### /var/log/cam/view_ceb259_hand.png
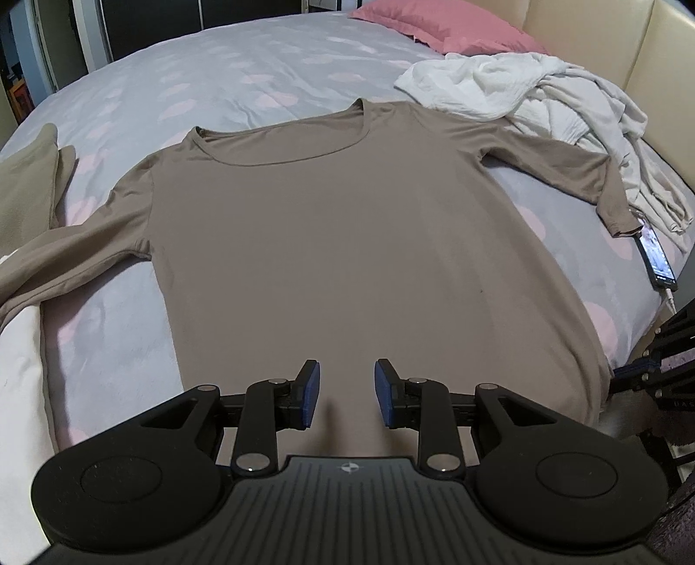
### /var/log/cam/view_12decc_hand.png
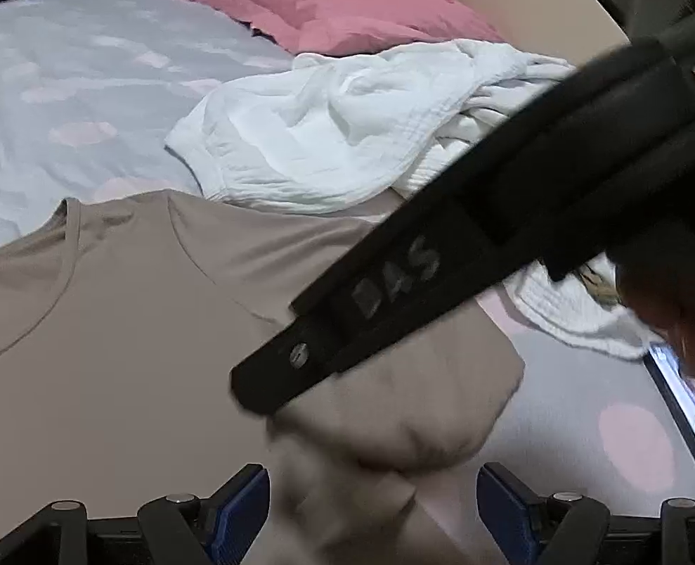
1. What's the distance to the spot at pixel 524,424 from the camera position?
About 28.3 cm
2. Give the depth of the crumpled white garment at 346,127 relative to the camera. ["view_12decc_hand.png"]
About 45.8 cm
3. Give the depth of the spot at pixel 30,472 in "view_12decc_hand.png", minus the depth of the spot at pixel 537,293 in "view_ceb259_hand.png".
-7.2 cm
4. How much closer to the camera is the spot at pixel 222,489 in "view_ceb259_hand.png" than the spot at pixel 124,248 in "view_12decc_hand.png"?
27.2 cm
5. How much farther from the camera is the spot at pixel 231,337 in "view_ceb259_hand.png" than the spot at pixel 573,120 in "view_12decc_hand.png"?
16.1 cm
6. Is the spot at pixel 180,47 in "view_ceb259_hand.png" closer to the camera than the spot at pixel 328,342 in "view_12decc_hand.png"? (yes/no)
No
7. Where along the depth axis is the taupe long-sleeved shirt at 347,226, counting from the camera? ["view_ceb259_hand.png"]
About 29.3 cm
